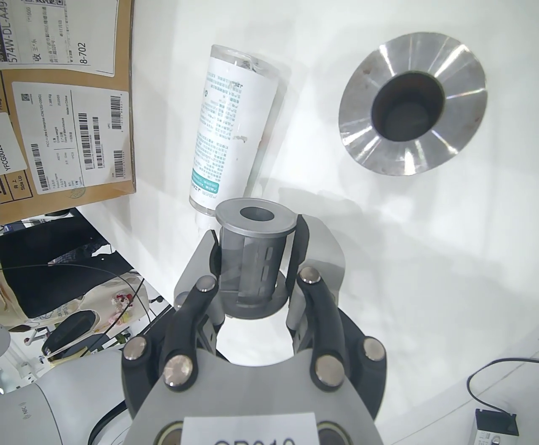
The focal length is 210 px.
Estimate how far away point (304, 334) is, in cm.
7.6
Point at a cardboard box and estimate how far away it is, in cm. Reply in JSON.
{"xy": [72, 122], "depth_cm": 18.1}
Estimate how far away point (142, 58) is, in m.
0.183
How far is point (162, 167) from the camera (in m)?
0.221
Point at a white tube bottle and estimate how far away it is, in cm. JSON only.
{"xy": [240, 88], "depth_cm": 9.8}
